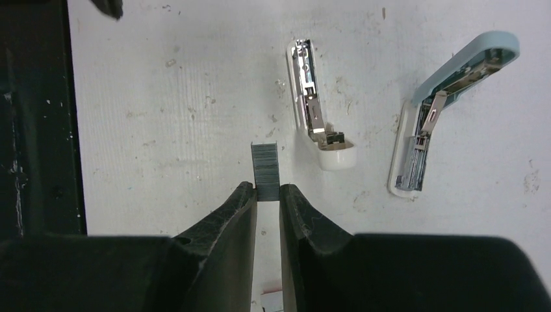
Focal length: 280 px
The width across the staple strip seen at (265, 166) works out to 0.5 inches.
Judging from the image, the staple strip seen at (265, 166) is about 1.2 inches long.
In this photo, of the stapler seen at (434, 112) and the staple strip seen at (265, 166), the more distant one is the stapler.
